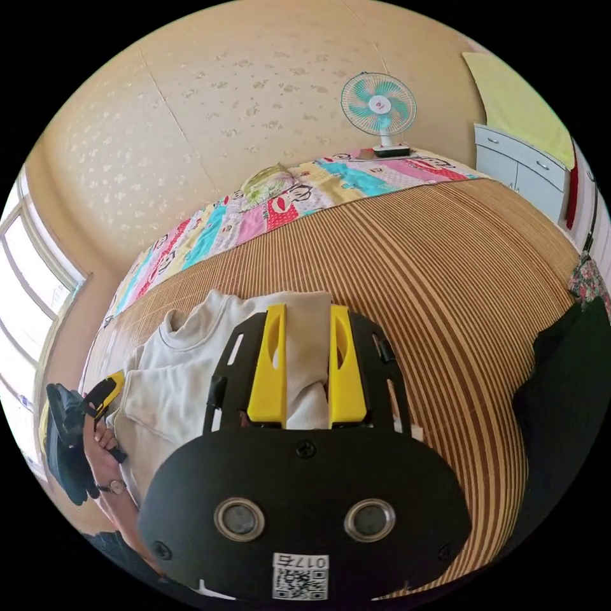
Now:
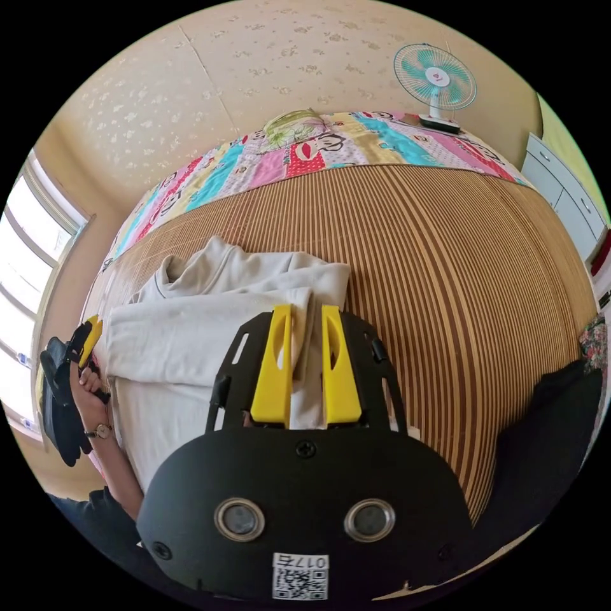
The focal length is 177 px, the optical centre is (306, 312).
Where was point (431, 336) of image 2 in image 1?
[413, 333]
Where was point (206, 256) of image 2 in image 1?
[206, 306]
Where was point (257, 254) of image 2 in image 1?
[251, 299]
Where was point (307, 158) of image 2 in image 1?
[283, 210]
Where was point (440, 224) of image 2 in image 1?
[403, 240]
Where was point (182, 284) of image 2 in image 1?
[186, 330]
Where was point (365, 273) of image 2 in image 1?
[345, 298]
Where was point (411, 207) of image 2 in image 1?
[375, 233]
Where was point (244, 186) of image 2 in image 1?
[232, 242]
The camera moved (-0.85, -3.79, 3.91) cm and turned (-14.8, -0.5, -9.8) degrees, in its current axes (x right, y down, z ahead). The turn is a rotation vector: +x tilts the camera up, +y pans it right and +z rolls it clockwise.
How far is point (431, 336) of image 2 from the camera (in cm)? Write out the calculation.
In image 1: (413, 333)
Lens distortion: too large to triangulate
Depth ≈ 21.7 cm
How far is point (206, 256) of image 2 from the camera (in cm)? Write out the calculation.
In image 1: (206, 306)
Lens distortion: too large to triangulate
Depth ≈ 34.1 cm
